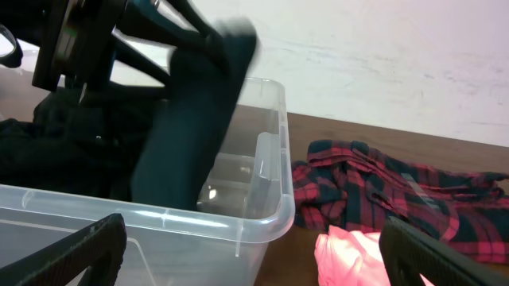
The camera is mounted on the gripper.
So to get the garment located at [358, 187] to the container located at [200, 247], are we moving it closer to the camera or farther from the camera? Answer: closer
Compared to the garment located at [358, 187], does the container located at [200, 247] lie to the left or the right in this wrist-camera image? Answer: left
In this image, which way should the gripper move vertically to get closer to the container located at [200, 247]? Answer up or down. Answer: down
